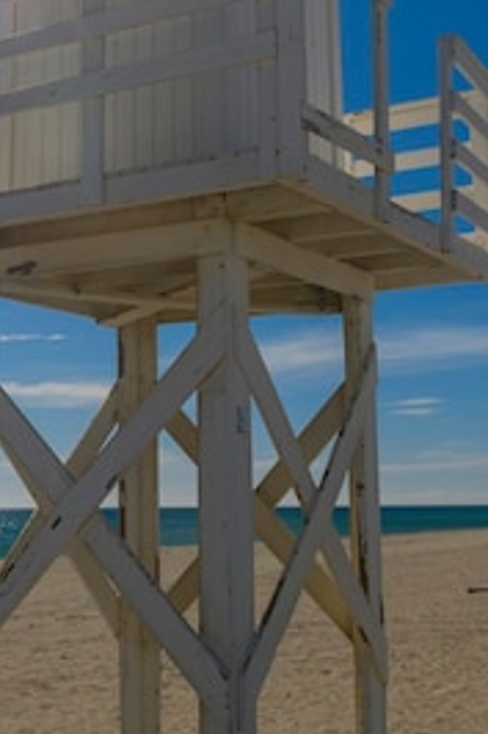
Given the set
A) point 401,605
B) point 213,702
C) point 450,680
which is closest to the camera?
point 213,702

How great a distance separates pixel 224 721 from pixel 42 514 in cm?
166

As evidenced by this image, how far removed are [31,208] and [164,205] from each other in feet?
2.35

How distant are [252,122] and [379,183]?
2.64ft

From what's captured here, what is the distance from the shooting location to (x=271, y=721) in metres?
12.6

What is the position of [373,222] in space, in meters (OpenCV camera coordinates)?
(0.70, -0.79, 6.56)

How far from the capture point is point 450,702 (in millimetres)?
13740

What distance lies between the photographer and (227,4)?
5838 millimetres

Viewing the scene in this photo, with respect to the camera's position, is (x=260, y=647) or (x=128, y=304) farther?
(x=128, y=304)

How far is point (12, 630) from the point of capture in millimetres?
19629

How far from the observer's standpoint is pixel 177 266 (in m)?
7.27

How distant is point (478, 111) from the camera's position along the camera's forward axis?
26.4ft

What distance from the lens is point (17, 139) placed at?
733cm

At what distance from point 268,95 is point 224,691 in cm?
286

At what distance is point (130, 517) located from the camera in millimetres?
8366

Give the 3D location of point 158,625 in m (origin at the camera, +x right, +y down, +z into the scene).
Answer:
(-0.44, 1.28, 6.24)

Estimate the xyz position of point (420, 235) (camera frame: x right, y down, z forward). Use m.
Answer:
(1.03, -0.78, 7.12)

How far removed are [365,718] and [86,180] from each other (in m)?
3.88

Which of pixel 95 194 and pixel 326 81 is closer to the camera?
pixel 95 194

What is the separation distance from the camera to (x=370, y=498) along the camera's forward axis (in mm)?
7913

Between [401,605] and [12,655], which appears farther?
[401,605]

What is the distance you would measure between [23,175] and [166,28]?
4.38 feet

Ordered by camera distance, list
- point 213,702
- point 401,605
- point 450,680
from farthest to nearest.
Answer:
point 401,605
point 450,680
point 213,702
